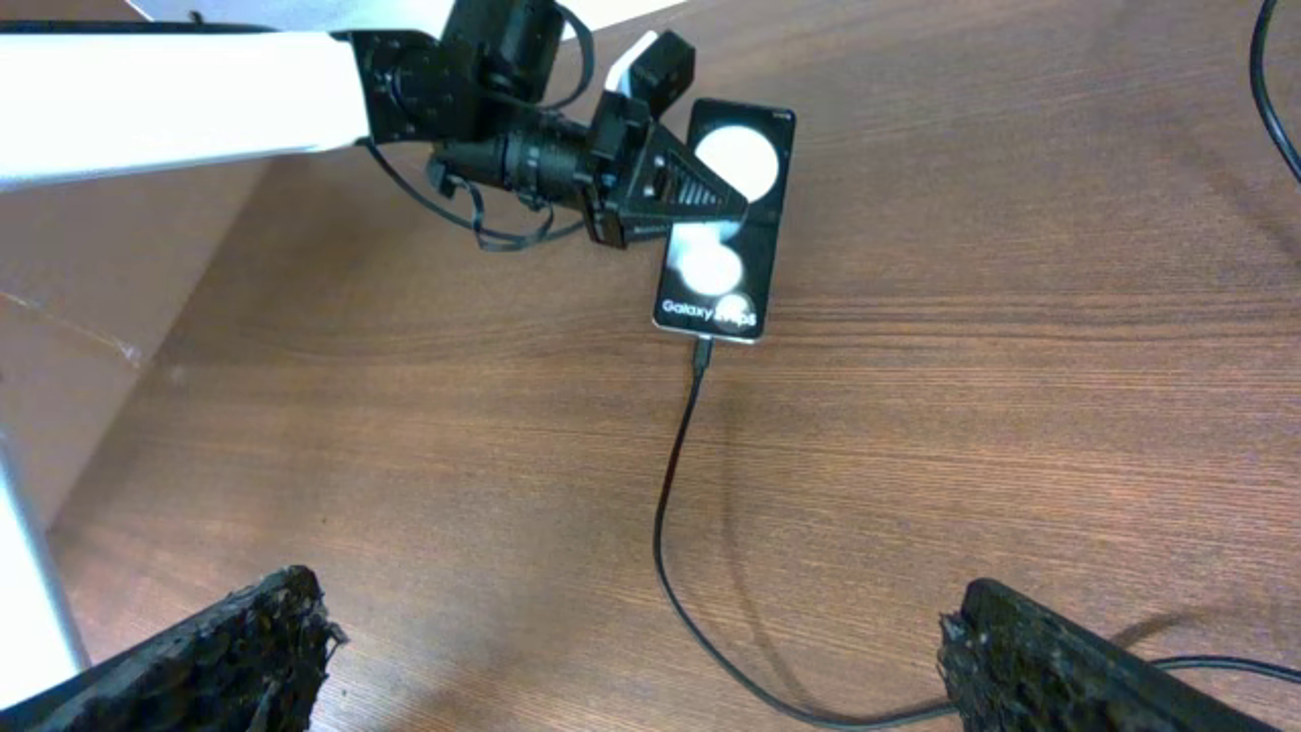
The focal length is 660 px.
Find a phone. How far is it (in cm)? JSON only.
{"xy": [720, 255], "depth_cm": 42.4}
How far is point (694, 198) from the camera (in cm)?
42.1
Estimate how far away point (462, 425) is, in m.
0.532
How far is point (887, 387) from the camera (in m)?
0.383
